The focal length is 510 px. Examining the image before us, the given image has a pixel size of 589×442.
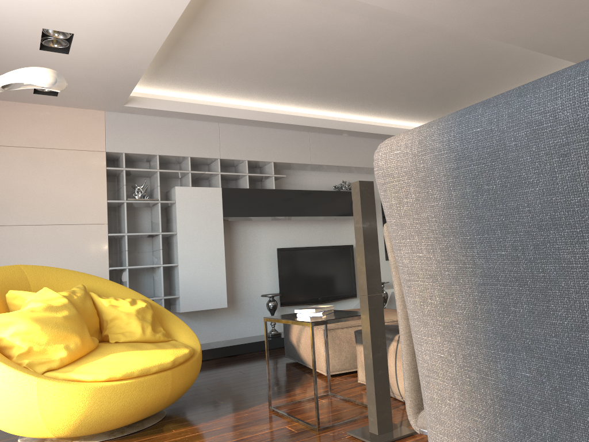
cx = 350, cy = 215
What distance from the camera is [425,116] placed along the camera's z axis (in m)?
6.56

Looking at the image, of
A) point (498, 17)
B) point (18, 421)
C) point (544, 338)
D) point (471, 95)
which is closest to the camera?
point (544, 338)

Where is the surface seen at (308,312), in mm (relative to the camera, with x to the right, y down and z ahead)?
(-247, 566, 2957)

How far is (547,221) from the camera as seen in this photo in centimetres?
35

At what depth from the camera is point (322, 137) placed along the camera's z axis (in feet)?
20.6

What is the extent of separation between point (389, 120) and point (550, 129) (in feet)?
21.1

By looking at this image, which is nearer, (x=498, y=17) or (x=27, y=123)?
(x=498, y=17)

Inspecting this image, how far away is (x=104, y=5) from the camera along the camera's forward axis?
3039 millimetres

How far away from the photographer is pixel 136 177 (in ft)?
17.5

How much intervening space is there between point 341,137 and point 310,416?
13.6 ft

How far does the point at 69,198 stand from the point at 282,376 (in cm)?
256

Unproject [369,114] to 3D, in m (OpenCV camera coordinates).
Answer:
(0.24, -1.26, 6.28)

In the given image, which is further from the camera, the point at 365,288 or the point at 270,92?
the point at 270,92

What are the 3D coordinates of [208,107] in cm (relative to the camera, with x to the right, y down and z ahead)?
(-147, -113, 527)

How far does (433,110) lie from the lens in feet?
20.8

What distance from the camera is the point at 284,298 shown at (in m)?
6.00

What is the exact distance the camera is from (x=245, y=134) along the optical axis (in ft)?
18.7

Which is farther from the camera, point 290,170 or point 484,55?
point 290,170

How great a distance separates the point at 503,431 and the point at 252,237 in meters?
5.74

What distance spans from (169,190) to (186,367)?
8.87 feet

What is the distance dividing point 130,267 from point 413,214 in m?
4.93

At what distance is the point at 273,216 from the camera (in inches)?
227

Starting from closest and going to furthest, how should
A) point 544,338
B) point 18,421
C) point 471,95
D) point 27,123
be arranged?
point 544,338
point 18,421
point 27,123
point 471,95
